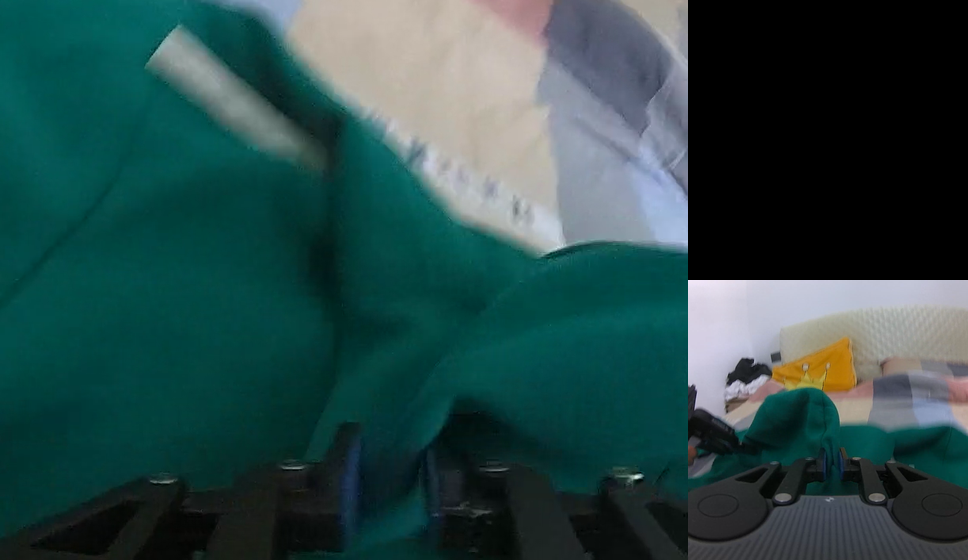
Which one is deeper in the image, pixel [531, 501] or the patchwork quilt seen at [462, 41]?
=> The patchwork quilt seen at [462, 41].
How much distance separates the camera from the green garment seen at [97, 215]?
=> About 16.6 cm.
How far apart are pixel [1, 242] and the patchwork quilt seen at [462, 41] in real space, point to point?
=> About 44.2 cm.
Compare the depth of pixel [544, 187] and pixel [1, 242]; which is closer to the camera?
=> Pixel [1, 242].
